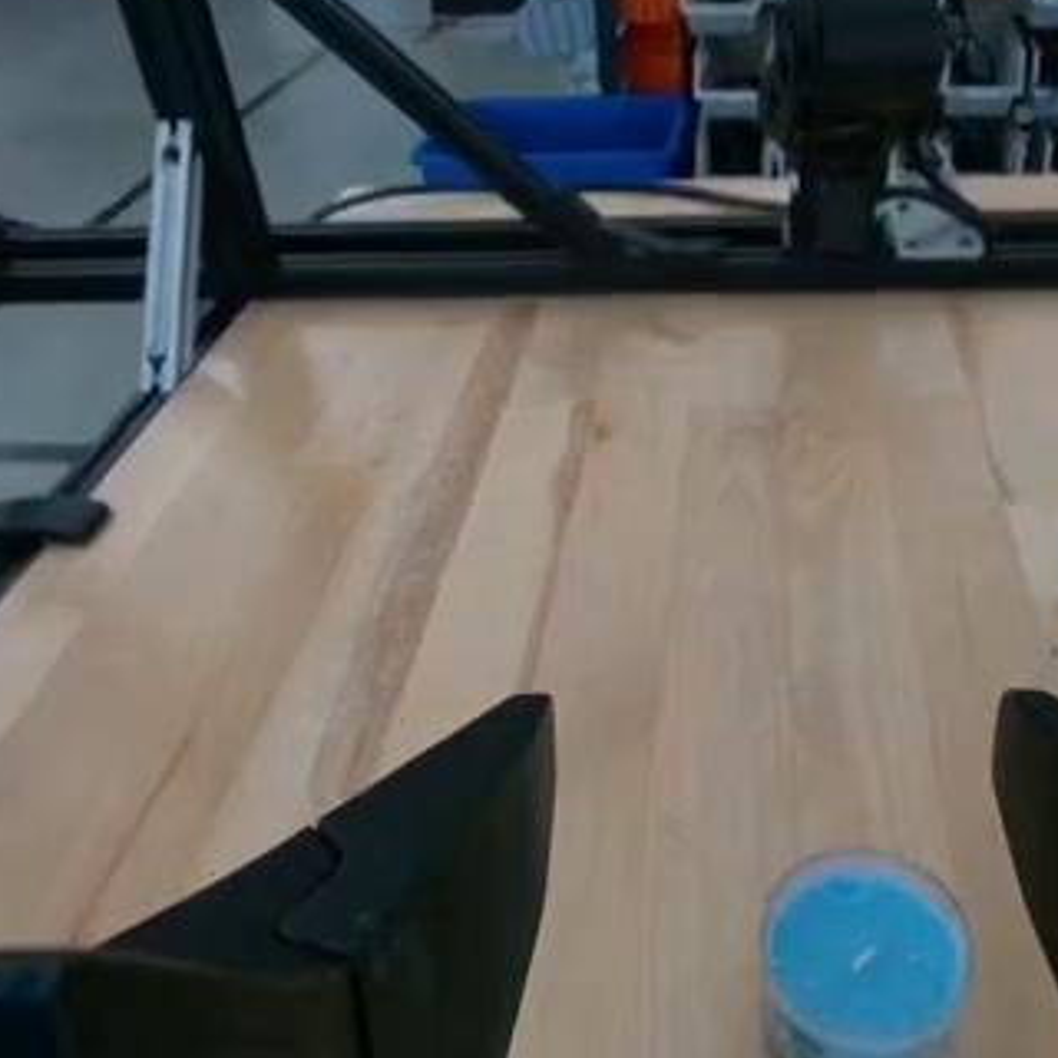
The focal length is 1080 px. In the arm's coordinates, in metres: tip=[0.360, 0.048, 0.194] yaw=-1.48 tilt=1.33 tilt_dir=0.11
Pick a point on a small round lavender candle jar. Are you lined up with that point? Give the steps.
Small round lavender candle jar: pixel (867, 957)
Where the gripper would land if lowered straight down: below the image
Gap right in the image: about 0.027 m
Gap up in the image: about 0.079 m
Image right, in the arm's axes = (cos(yaw), sin(yaw)) = (cos(-1.48), sin(-1.48)) = (0.091, -0.996)
Image up, in the arm's axes = (-sin(yaw), cos(yaw)) = (0.996, 0.091)
Move = gap right * image right + gap up * image up = 0.027 * (0.091, -0.996) + 0.079 * (0.996, 0.091) = (0.081, -0.020) m
New position = tip + move = (0.360, 0.048) + (0.081, -0.020) = (0.441, 0.028) m
Distance to move = sqrt(0.081^2 + (-0.020)^2) = 0.083 m
Lined up (within 0.02 m)? 0.083 >= 0.02, so no
